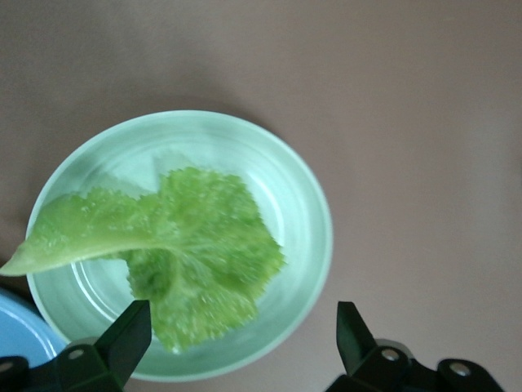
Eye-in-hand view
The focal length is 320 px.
If the blue plate seen at (26,336) were pushed to the left in the image, would it end up nearer the photo's centre? no
If each half of the frame held a separate inventory, which half's inventory, left or right, would contain the blue plate seen at (26,336)? left
